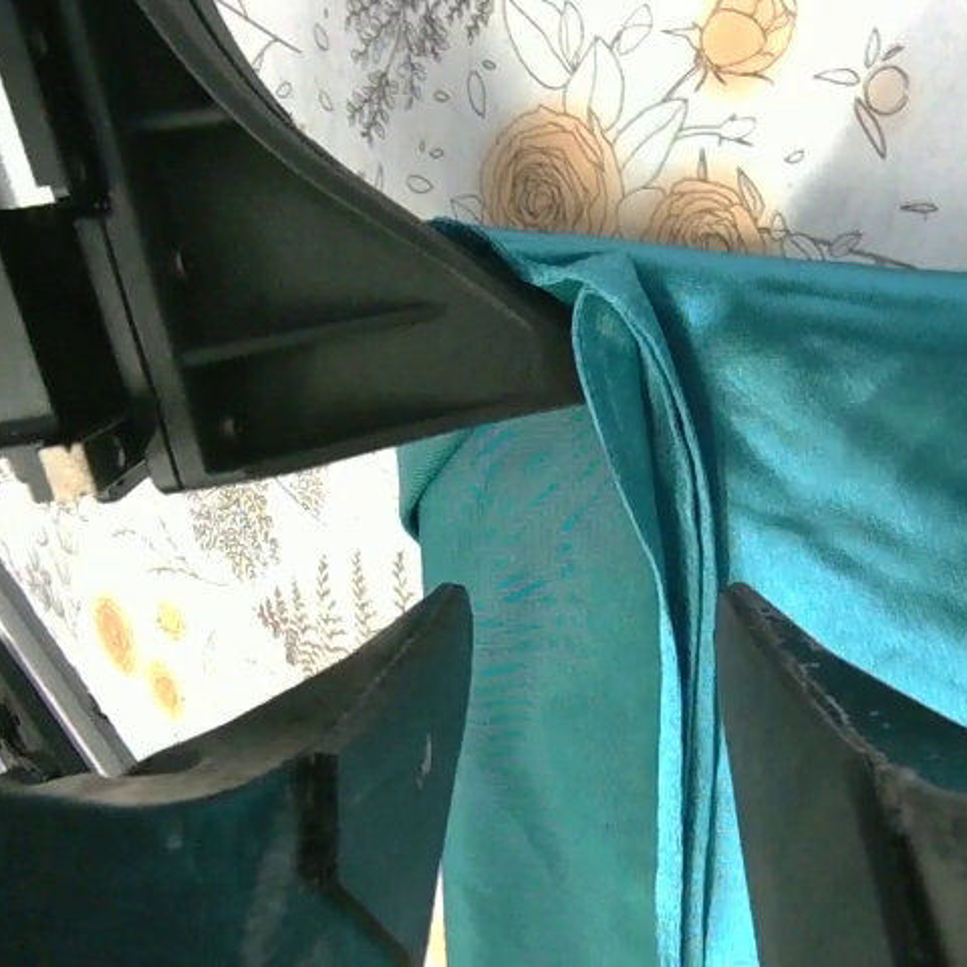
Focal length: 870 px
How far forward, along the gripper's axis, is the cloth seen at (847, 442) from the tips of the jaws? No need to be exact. approximately 1 in
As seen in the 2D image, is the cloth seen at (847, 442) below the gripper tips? no
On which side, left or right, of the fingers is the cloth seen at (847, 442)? right
